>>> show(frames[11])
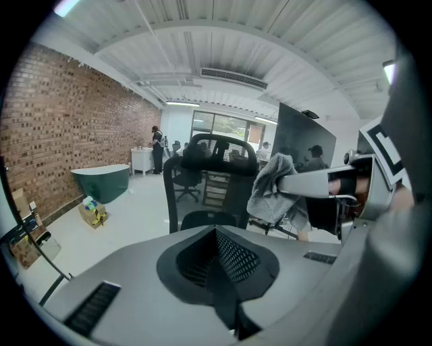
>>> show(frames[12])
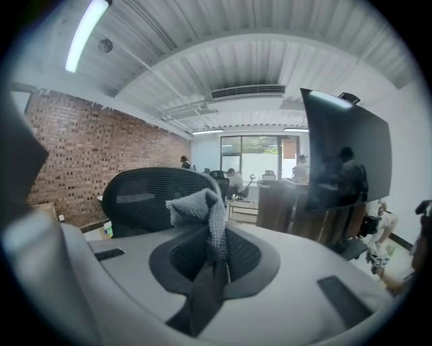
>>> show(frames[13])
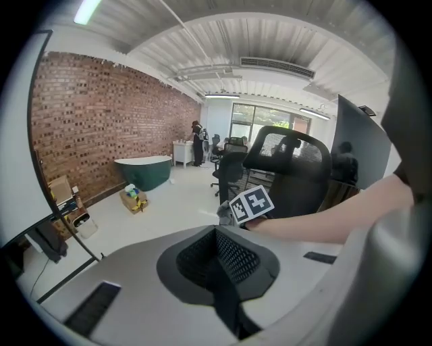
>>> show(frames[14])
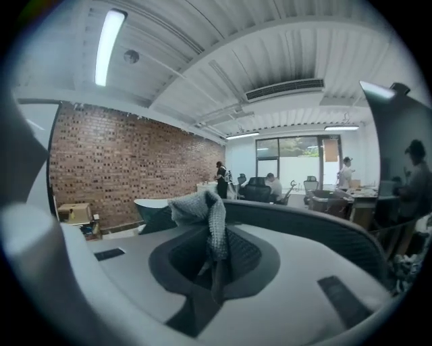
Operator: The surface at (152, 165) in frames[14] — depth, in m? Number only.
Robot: 2.04
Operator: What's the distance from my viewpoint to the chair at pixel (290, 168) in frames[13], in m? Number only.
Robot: 0.32
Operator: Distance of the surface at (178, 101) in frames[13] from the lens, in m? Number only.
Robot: 2.68
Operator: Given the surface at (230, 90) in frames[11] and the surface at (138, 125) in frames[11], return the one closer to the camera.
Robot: surface at (230, 90) in frames[11]
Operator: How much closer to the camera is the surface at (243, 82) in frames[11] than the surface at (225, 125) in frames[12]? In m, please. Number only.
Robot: 2.18
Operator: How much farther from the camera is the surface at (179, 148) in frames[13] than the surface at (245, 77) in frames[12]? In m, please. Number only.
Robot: 1.57
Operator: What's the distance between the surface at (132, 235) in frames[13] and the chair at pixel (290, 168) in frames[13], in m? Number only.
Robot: 1.63
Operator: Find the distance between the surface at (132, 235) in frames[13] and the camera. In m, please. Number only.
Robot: 0.91
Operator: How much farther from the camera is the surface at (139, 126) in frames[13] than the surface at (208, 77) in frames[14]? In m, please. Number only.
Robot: 0.40
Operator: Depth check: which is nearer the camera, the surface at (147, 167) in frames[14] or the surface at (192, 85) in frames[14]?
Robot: surface at (192, 85) in frames[14]
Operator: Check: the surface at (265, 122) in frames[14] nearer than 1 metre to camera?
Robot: No.
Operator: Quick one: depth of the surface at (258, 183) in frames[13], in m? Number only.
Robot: 0.39
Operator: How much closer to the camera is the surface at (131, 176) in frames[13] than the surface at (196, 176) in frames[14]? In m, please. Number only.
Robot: 1.72
